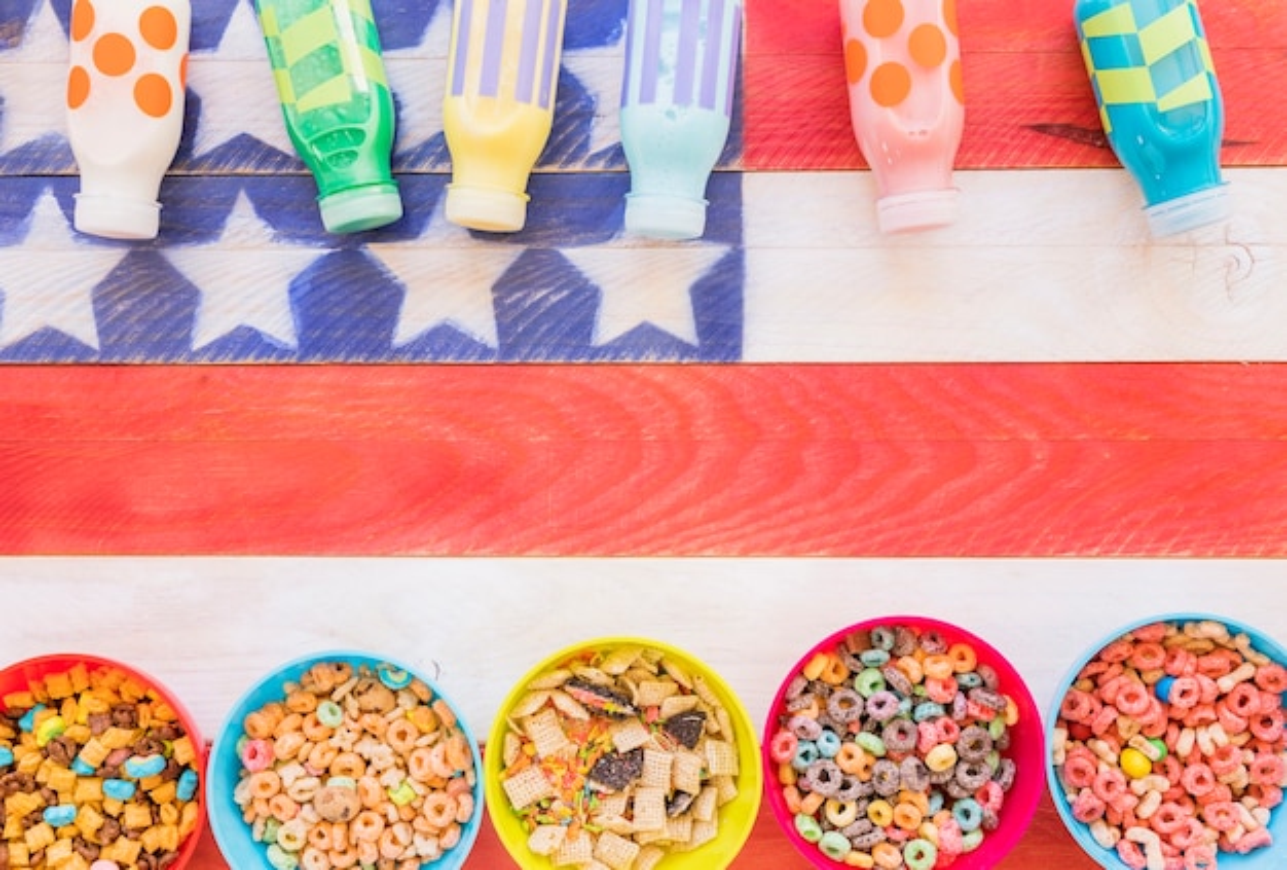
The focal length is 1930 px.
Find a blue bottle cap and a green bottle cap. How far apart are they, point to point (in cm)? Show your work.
Blue bottle cap: at (665, 216), depth ~ 90.1 cm
Green bottle cap: at (360, 208), depth ~ 90.8 cm
Difference across the image ~ 14.3 cm
Depth difference = 90.8 - 90.1 = 0.7 cm
Distance = sqrt(difference across the image**2 + depth difference**2) = sqrt(14.3**2 + 0.7**2) = 14.3 cm
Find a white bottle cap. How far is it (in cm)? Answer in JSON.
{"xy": [116, 216], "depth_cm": 91.0}
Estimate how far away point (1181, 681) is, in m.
0.870
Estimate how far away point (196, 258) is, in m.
0.945
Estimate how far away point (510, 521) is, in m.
0.934
